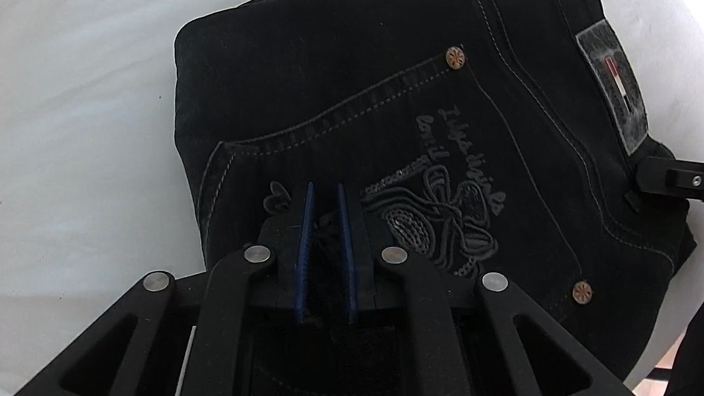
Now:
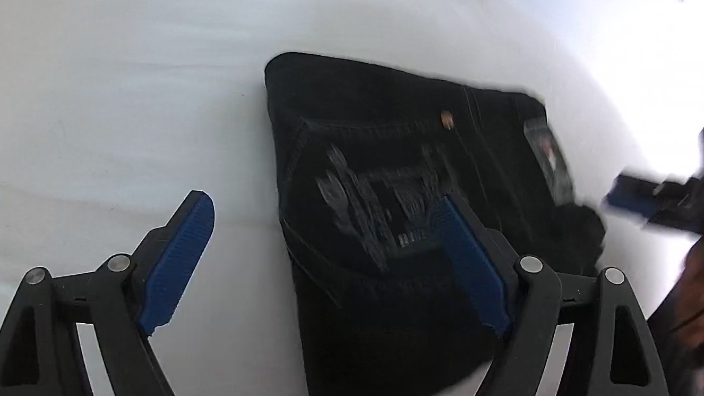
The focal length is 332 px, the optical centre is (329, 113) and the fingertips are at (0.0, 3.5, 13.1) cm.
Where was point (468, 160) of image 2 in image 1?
[496, 121]
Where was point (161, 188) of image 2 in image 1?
[95, 265]
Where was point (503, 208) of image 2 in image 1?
[563, 190]
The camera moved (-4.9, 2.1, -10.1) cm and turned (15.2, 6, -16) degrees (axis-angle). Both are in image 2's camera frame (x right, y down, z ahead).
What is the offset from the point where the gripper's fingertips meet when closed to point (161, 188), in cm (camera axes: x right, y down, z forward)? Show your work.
In image 1: (95, 265)
Lens distortion: too large to triangulate
Depth ≈ 20.0 cm
Right of the camera ≈ -11.4 cm
Down from the camera ≈ 5.1 cm
Offset = (right, down, depth) - fingertips = (-11.4, 5.1, 20.0) - (0.0, 3.5, 13.1) = (-11.4, 1.6, 6.9) cm
Between the fingers? no
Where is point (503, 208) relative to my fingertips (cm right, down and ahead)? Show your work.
In image 1: (563, 190)
Lens distortion: noticeable, but triangulation still works here
With the camera's turn undone = (563, 190) rotated by (-15.2, -6, 16) degrees = (496, 345)
Parallax in y = 345 - 208 = 137 px
Pixels from centre = 345 - 113 = 232 px
Depth = (focal length · move down - pixels from centre · move ahead) / parallax = (332 · 2.1 - 232 · (-10.1)) / 137 = (697.2 - (-2343.2)) / 137 = 3040.4 / 137 = 22.2 cm
Right of the camera ≈ 13.3 cm
Down from the camera ≈ 7.3 cm
Offset = (right, down, depth) - fingertips = (13.3, 7.3, 22.2) - (0.0, 3.5, 13.1) = (13.3, 3.8, 9.1) cm
Between the fingers? no
